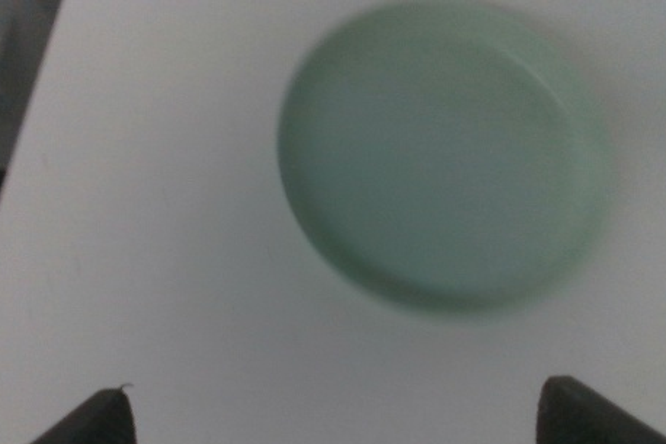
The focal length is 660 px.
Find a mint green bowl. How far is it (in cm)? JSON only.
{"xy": [447, 169], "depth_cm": 38.3}
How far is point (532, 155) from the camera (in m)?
0.39
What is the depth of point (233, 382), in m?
0.34
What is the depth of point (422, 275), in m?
0.36
